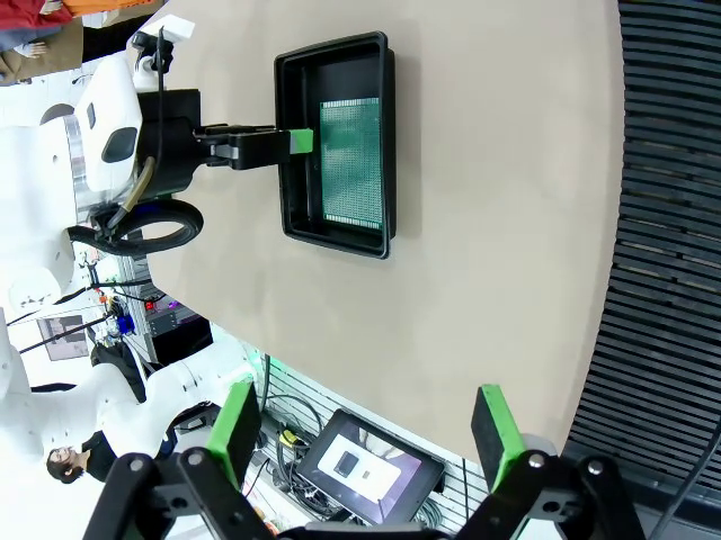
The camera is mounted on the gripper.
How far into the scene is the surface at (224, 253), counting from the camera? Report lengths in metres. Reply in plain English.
In camera coordinates, the surface at (224, 253) has a depth of 0.594 metres.
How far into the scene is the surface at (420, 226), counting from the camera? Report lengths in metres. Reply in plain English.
In camera coordinates, the surface at (420, 226) has a depth of 0.341 metres.
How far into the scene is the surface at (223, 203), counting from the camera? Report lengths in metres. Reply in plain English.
In camera coordinates, the surface at (223, 203) has a depth of 0.554 metres.
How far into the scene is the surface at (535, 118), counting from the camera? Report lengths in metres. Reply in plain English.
In camera coordinates, the surface at (535, 118) has a depth of 0.245 metres.
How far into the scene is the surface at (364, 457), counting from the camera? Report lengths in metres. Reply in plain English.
In camera coordinates, the surface at (364, 457) has a depth of 0.660 metres.
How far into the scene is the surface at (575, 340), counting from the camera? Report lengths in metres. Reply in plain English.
In camera coordinates, the surface at (575, 340) has a depth of 0.273 metres.
